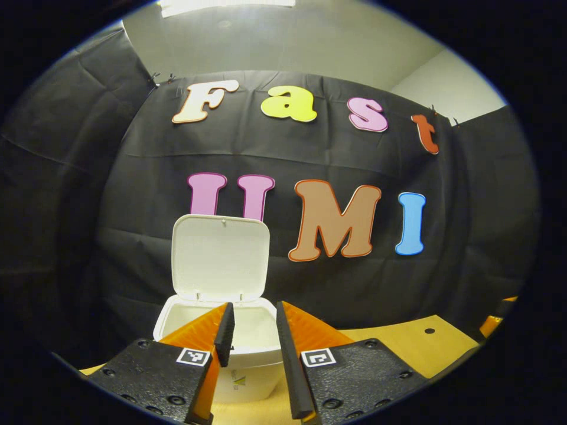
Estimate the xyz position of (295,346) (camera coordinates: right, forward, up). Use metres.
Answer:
(0.009, 0.074, -0.079)

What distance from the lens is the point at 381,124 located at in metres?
0.623

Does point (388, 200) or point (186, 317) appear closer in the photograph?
point (186, 317)

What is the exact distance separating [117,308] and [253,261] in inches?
32.44

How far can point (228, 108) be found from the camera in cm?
63.2

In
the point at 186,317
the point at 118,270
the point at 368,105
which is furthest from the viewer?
the point at 368,105

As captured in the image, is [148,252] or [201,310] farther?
[148,252]

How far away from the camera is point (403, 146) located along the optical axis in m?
0.602

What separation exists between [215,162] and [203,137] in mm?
141

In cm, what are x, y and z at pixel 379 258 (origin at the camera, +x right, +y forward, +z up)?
(36.3, 61.3, -18.9)

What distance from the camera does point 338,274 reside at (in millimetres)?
609

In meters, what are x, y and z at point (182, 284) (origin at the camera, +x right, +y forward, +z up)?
(-0.180, 0.282, -0.152)

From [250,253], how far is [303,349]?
10.71 inches

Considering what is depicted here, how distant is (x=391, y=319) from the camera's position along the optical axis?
0.579 metres

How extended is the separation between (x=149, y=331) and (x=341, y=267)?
0.897 m

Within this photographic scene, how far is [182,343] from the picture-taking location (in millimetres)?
66

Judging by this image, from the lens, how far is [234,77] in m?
0.666

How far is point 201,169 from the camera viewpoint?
1.962 feet

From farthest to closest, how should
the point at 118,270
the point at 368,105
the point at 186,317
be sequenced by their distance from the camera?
the point at 368,105
the point at 118,270
the point at 186,317

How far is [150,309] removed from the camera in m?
0.535

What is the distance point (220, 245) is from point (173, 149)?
552 millimetres

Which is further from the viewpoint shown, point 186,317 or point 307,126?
point 307,126

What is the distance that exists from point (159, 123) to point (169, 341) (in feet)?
2.981
